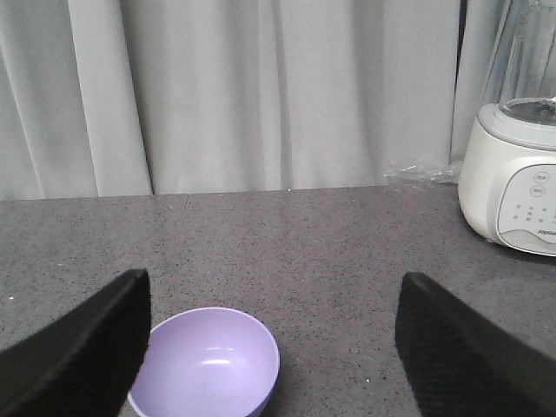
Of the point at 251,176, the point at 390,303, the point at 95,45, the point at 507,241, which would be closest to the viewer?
the point at 390,303

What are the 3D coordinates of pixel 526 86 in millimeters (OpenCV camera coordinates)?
(425, -185, 738)

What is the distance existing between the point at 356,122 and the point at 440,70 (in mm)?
163

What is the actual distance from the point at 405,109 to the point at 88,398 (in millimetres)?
772

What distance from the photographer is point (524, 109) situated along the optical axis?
0.622 meters

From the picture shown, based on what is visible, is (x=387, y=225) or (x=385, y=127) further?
(x=385, y=127)

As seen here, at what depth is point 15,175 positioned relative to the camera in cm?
75.4

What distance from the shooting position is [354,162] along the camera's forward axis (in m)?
0.795

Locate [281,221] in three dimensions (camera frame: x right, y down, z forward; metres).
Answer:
(0.006, 0.044, 0.698)

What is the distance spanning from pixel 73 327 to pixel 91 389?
1.2cm

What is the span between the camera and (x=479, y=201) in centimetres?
61.4

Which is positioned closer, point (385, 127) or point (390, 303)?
point (390, 303)

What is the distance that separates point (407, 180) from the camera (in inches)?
32.26

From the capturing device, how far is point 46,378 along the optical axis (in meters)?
0.066

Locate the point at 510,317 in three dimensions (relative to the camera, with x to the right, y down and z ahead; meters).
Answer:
(0.272, 0.145, 0.507)

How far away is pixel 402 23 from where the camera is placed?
0.709 meters

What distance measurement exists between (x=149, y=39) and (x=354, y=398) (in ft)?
1.962

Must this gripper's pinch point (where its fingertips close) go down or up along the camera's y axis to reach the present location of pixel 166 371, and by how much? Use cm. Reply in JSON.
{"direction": "down", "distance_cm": 14.3}

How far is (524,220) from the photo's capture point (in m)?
0.570

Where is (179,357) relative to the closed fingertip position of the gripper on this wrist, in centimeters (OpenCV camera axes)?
(-10.0, 13.4, 31.3)

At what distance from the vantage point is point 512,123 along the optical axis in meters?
0.585

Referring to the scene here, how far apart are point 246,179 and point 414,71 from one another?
351mm

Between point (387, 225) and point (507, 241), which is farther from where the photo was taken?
point (387, 225)

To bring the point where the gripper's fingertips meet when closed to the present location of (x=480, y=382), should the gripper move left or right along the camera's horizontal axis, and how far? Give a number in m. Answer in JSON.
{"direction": "right", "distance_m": 0.036}

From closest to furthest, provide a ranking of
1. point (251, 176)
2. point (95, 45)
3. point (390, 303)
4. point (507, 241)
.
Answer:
point (390, 303) < point (507, 241) < point (95, 45) < point (251, 176)

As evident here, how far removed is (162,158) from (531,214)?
0.583 meters

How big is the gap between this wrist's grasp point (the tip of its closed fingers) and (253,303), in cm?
42.1
